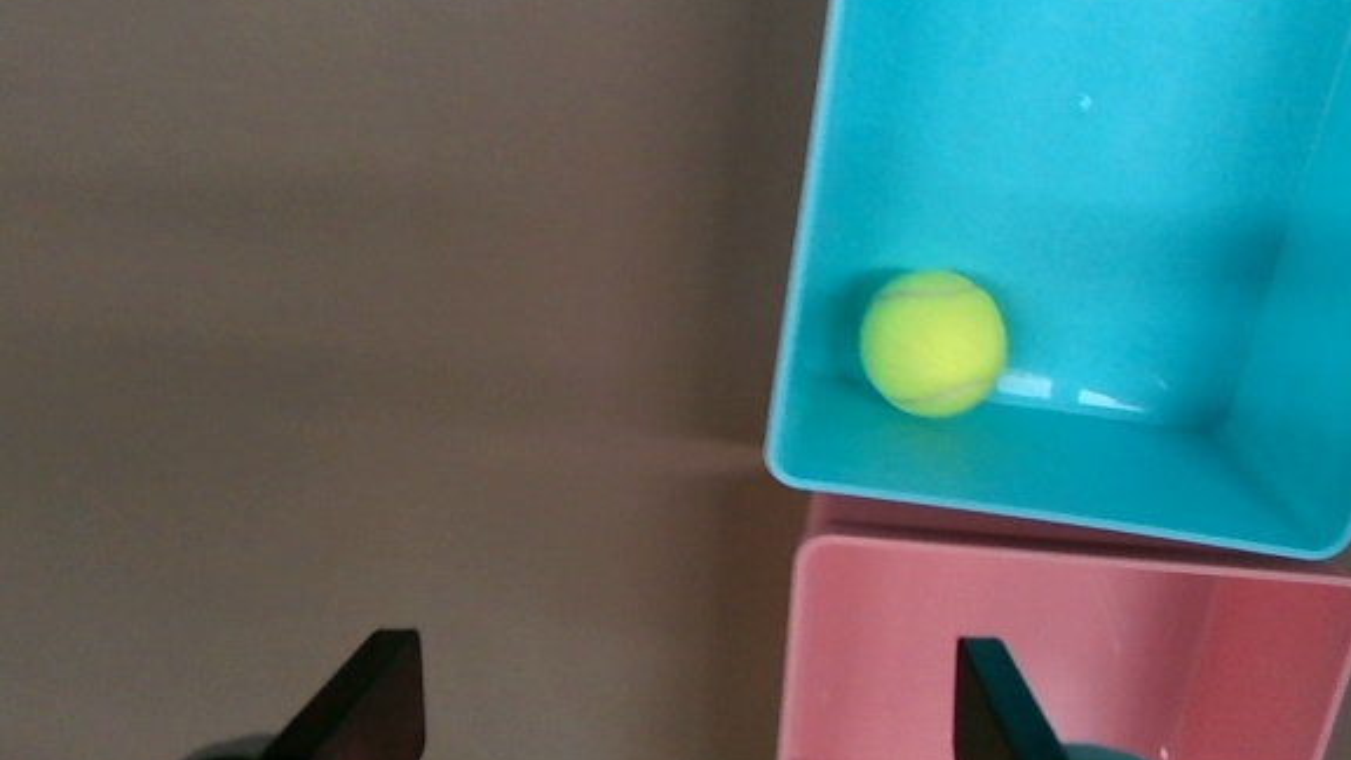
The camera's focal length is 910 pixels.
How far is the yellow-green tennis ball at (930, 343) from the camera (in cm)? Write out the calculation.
Real size: about 6.4 cm
Edge pixels: (859, 343), (1005, 343)
Size in the image = 1005 - 859 = 146 px
Depth = focal length * real size / size in the image = 910 * 6.4 / 146 = 39.9 cm
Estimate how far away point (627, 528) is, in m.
0.47
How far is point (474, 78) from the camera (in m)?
0.40
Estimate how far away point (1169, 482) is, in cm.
39.6
